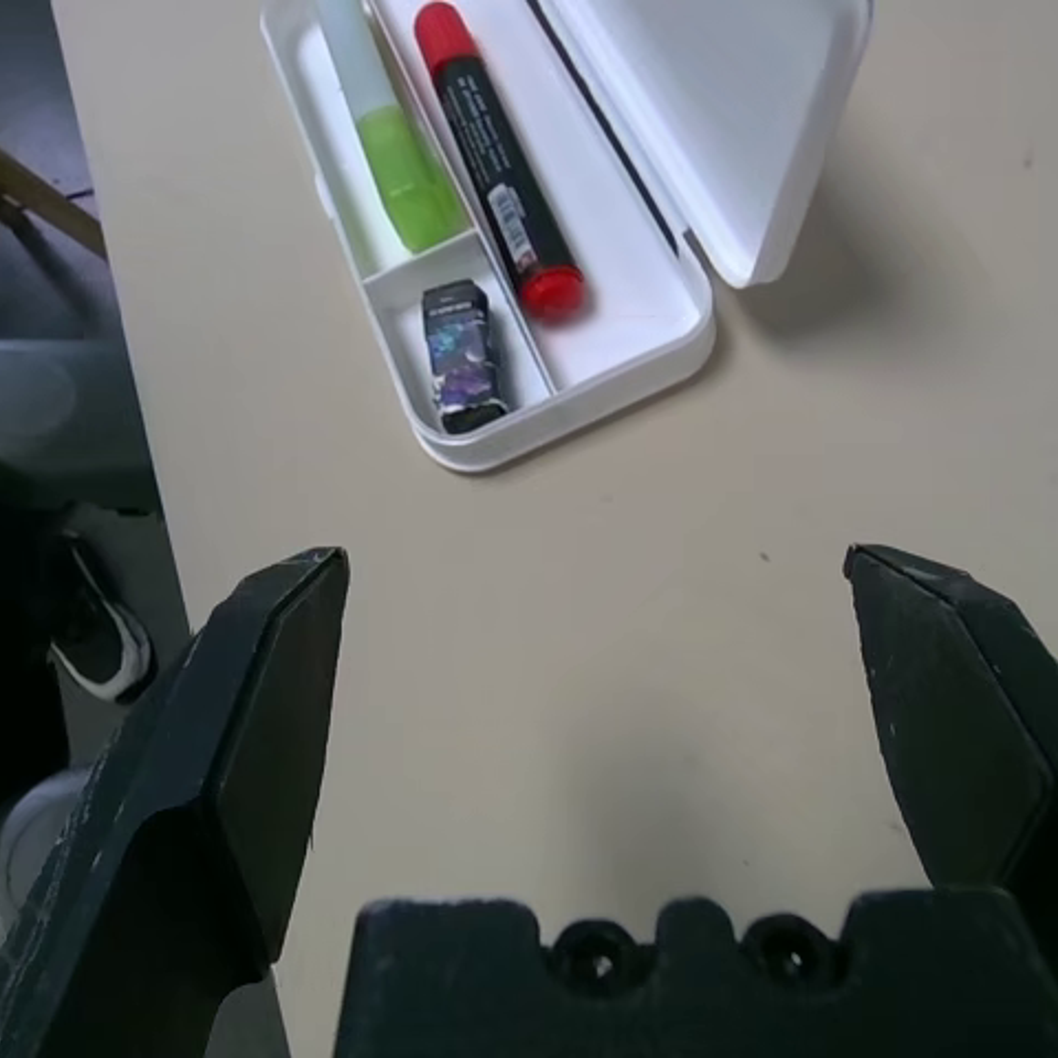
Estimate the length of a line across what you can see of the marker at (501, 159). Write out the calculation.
Actual size ≈ 1.7 cm
Edges: (469, 175), (523, 150)
Size in pixels = √((523 − 469)² + (175 − 150)²) = 60 px
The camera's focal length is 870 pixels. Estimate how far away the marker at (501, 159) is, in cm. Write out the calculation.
Depth = focal length × actual size / size in pixels = 870 × 1.7 / 60 = 24.6 cm
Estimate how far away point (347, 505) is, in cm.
23.5
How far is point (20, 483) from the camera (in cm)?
42.6
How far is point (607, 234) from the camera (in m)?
0.24
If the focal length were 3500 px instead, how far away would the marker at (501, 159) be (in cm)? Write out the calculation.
Depth = focal length × actual size / size in pixels = 3500 × 1.7 / 60 = 99.2 cm
